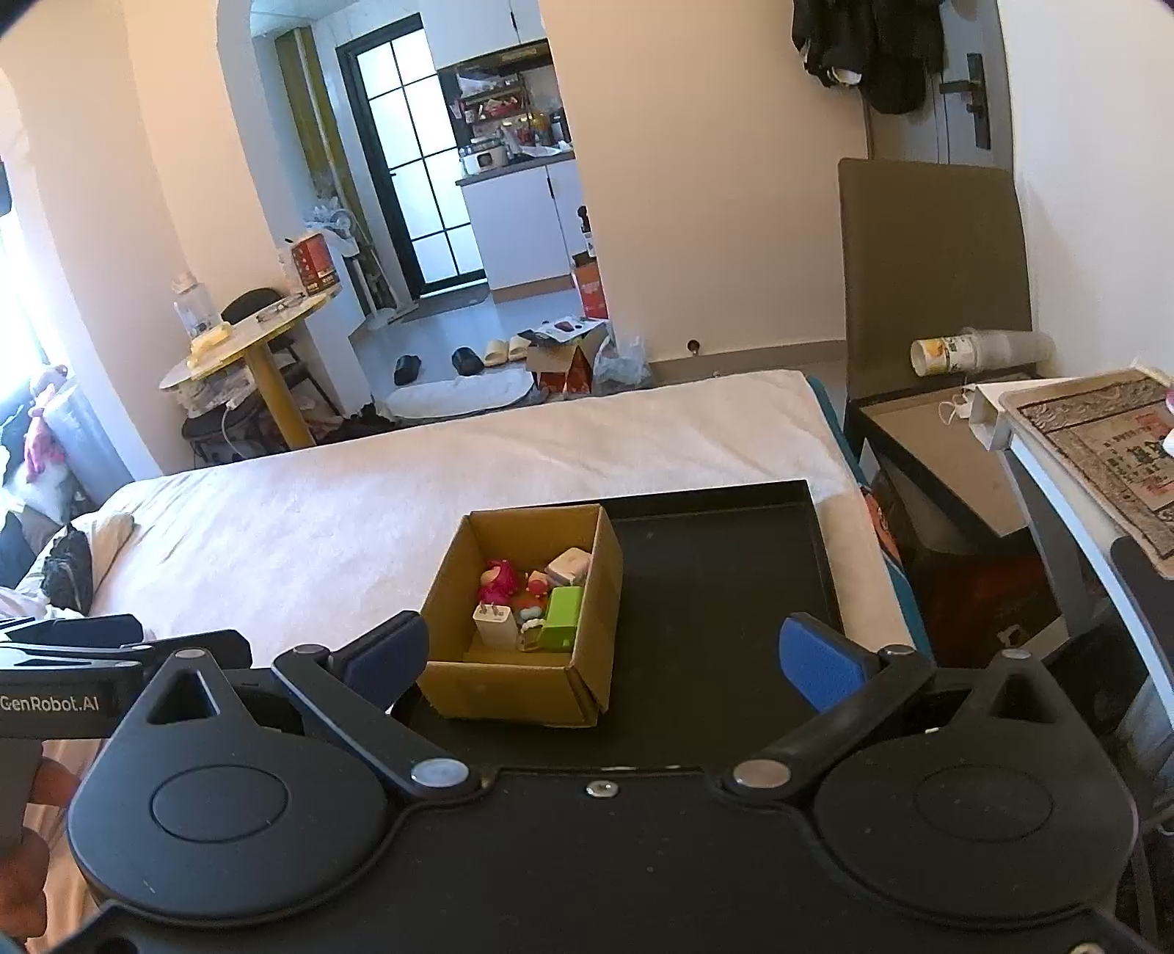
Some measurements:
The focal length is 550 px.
need width of the cardboard box at (470, 680)
A) 2.6 cm
B) 5.0 cm
C) 17.5 cm
D) 9.3 cm
=> C) 17.5 cm
how far away is the black tray at (715, 564) from the cardboard box at (470, 680)
A) 50.6 cm
B) 28.4 cm
=> B) 28.4 cm
